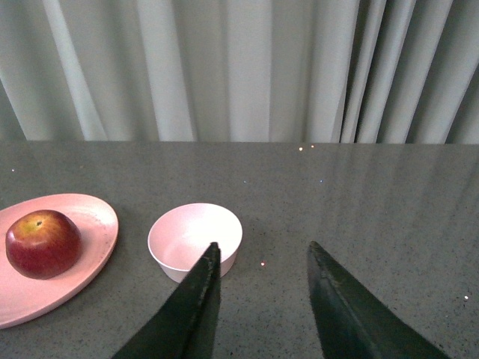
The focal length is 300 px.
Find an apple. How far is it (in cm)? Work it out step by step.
Position in the image: (43, 241)
Edge pixels: (28, 213), (58, 274)
Apparent size = √((58 - 28)² + (274 - 213)²) = 68 px
True size ≈ 8.5 cm
Distance = focal length · true size / apparent size = 300 · 8.5 / 68 = 37.5 cm
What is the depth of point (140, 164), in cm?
64.1
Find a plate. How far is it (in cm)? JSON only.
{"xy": [27, 298], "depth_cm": 35.0}
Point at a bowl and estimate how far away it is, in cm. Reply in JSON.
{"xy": [183, 232], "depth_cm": 43.8}
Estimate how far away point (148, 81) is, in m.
0.674
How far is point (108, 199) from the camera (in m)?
0.530
